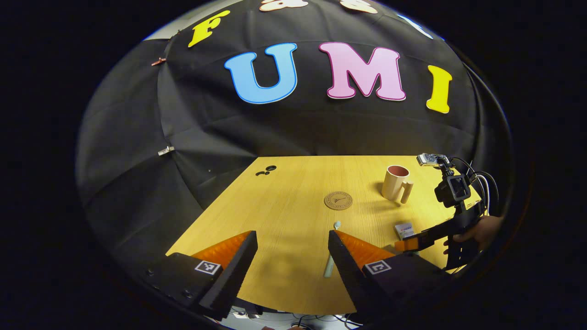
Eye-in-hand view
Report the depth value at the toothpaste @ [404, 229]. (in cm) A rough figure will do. 27 centimetres
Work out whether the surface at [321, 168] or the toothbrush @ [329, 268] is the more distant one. the surface at [321, 168]
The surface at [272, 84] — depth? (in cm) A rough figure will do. 51 centimetres
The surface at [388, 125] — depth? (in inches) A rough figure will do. 21 inches
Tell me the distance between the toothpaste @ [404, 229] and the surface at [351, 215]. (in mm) 163 millimetres
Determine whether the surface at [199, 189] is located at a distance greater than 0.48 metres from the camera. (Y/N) Y
